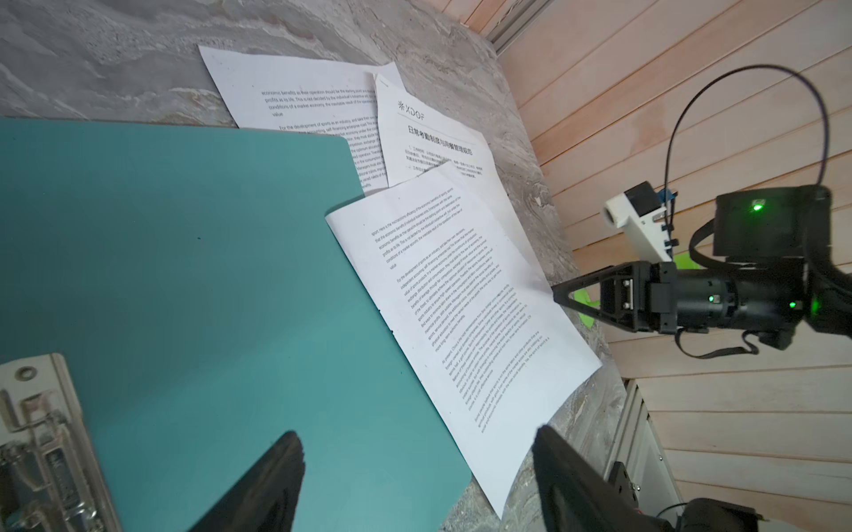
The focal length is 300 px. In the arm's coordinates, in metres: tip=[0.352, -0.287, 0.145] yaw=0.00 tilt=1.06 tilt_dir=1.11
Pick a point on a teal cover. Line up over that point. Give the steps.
Teal cover: at (175, 270)
Spot straight below the gripper: (285, 434)
Gap right in the picture: about -0.076 m
Gap up in the picture: about 0.079 m
Picture right, in the arm's axes = (cos(yaw), sin(yaw)) = (cos(0.00), sin(0.00)) = (1.000, 0.000)
Picture up, in the arm's axes = (-sin(yaw), cos(yaw)) = (0.000, 1.000)
Move = gap right * picture right + gap up * picture up = -0.076 * (1.000, 0.000) + 0.079 * (0.000, 1.000) = (-0.076, 0.079) m
New position = tip + move = (0.352, -0.287) + (-0.076, 0.079) = (0.276, -0.208) m
Length of the move = sqrt((-0.076)^2 + 0.079^2) = 0.110 m
Lined up before moving (within 0.02 m)? 0.110 >= 0.02, so no
